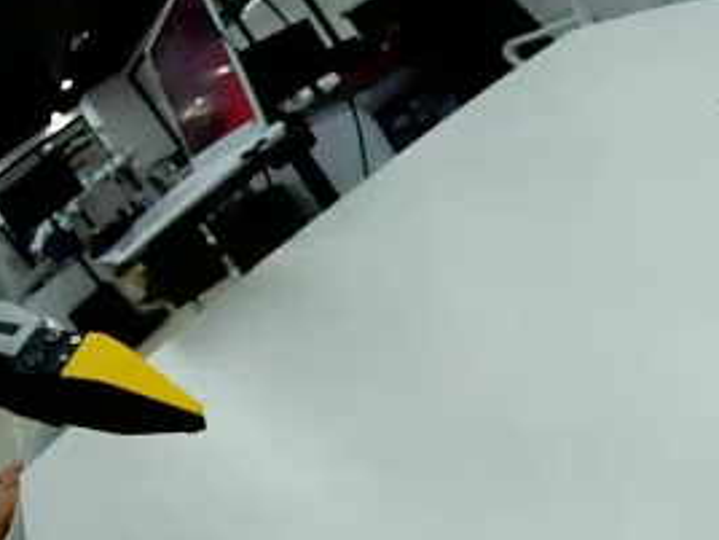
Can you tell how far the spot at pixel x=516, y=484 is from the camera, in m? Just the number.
0.193
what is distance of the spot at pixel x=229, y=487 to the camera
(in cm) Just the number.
27.8
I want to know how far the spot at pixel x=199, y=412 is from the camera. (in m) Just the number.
0.153
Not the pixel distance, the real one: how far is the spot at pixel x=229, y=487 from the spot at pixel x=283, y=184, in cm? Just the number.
198.7
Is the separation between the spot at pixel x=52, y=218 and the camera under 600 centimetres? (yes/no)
yes
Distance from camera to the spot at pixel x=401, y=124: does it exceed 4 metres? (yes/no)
no
